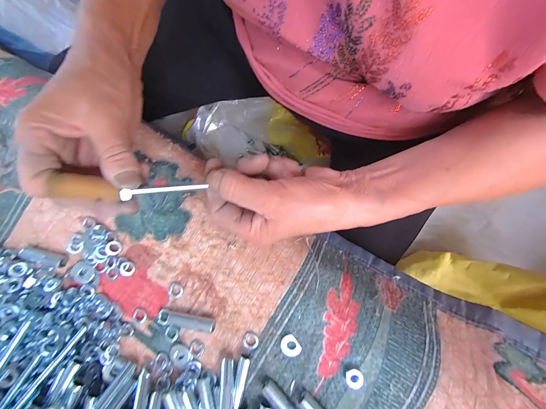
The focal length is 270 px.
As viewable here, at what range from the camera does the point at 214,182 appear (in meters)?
0.21

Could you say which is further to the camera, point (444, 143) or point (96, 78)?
point (444, 143)

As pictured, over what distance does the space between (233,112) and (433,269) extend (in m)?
0.58

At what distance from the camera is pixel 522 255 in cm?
66.9

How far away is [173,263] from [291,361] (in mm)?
140

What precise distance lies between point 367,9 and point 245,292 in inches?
9.24

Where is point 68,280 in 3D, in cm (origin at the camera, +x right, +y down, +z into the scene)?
(-20.2, 7.5, 26.2)

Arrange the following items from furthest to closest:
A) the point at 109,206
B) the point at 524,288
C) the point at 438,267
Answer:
1. the point at 438,267
2. the point at 524,288
3. the point at 109,206

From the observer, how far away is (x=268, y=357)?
237mm

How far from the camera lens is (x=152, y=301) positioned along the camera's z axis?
25.5 centimetres

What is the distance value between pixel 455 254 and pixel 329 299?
54.1cm

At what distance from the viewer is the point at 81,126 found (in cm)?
18.2

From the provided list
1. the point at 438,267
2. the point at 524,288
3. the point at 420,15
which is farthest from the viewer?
the point at 438,267

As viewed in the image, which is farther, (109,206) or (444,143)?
(444,143)

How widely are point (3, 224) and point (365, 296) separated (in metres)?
0.37

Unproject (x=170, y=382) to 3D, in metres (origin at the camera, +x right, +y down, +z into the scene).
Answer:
(-0.093, 0.162, 0.241)

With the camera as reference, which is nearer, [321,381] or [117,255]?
[321,381]

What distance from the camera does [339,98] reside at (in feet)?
0.94

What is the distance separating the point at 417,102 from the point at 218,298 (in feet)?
0.79

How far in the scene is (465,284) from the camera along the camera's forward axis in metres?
0.60

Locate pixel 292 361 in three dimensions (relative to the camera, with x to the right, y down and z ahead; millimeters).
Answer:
(17, 138, 235)

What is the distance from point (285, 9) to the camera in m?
0.22

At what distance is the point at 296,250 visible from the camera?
0.866ft
